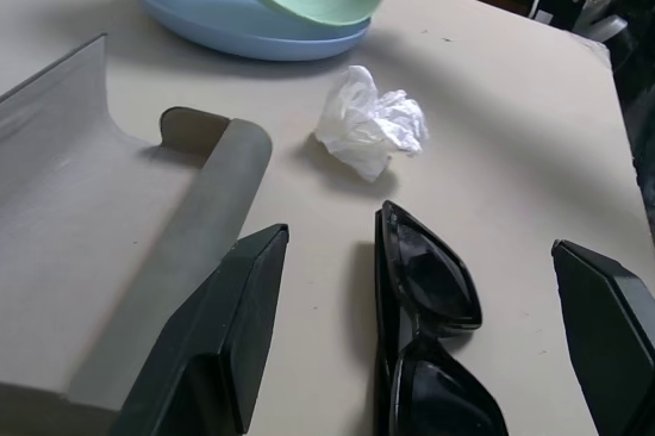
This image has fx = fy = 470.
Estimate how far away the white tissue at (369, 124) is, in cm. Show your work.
Real span ≈ 5.9 cm
Edges: (329, 94), (411, 155)
Apparent span = √((411 − 329)² + (155 − 94)²) = 102 px
Distance = focal length × real span / apparent span = 470 × 5.9 / 102 = 27.2 cm
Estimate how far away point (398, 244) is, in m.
0.205
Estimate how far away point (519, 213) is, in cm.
29.1
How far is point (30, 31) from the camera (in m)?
0.301
